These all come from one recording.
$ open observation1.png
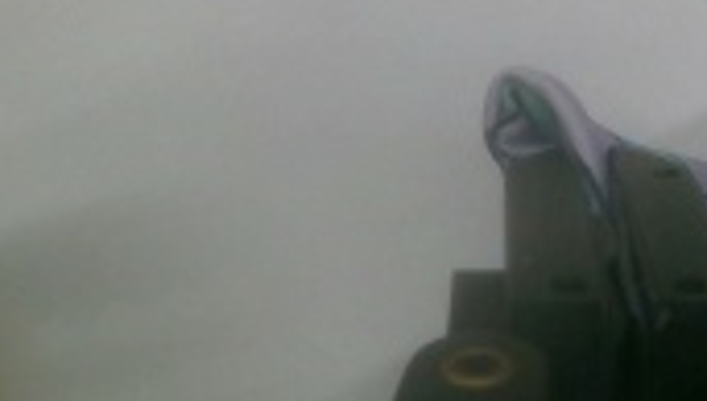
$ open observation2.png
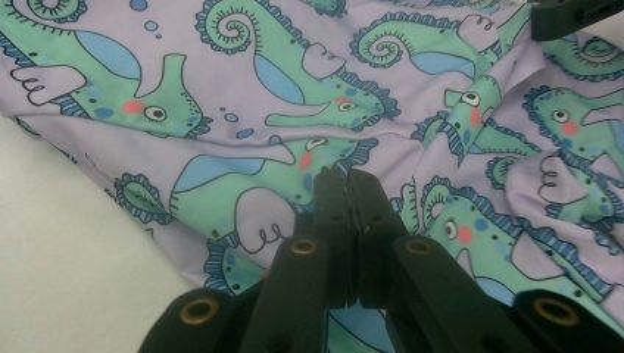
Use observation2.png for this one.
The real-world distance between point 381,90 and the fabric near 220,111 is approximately 9 centimetres.
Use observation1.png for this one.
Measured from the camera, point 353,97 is 20 centimetres away.
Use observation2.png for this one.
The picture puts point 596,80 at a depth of 21 centimetres.
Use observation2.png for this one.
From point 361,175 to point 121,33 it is 15 centimetres.
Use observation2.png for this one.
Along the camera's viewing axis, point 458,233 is 14 centimetres out.
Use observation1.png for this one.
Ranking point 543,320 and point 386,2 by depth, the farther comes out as point 386,2.
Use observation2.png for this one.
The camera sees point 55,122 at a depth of 12 centimetres.
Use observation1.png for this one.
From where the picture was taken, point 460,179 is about 20 centimetres away.
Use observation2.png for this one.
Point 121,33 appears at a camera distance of 16 centimetres.
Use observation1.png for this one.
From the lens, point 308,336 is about 18 centimetres away.
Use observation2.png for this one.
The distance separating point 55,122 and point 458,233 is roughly 17 centimetres.
